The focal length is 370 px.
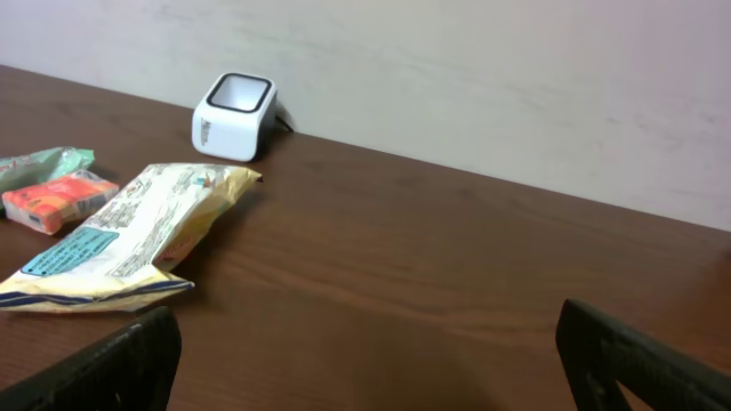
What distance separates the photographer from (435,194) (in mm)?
521

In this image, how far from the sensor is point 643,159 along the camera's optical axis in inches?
22.24

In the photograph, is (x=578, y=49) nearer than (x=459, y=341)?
No

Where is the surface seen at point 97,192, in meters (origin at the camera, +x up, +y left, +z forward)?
(0.011, 0.249, 0.347)

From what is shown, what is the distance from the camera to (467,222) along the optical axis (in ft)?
1.558

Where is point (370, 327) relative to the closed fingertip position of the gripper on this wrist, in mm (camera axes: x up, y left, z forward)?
(-67, -7, 210)

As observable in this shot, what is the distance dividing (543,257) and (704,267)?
9.50 inches

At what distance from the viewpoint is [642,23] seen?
485mm

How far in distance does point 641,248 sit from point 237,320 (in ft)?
1.698

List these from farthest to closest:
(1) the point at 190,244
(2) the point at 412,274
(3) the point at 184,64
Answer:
(3) the point at 184,64, (2) the point at 412,274, (1) the point at 190,244

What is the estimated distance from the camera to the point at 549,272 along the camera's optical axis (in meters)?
0.412

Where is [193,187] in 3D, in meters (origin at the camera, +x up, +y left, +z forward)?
(0.013, 0.144, 0.317)

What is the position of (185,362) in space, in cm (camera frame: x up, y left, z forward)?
(-10.9, 12.1, 25.2)

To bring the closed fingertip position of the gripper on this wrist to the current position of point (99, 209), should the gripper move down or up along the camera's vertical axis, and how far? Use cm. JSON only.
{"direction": "up", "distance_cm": 2.9}

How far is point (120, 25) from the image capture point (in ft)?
1.922

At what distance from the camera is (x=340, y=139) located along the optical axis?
0.623 metres

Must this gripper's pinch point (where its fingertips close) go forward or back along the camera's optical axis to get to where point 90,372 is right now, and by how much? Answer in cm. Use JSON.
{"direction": "back", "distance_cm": 2.9}

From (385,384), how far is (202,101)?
42.0cm

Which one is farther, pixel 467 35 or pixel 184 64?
pixel 184 64

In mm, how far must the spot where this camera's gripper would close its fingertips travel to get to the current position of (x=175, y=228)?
223

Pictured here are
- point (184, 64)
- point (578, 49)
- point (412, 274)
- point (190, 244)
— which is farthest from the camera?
point (184, 64)

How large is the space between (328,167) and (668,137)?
50.6 centimetres

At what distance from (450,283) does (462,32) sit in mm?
358

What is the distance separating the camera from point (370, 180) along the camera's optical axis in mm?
521

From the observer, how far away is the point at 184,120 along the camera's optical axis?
58.8 cm

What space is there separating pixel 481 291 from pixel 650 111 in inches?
16.08

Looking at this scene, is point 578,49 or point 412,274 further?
point 578,49
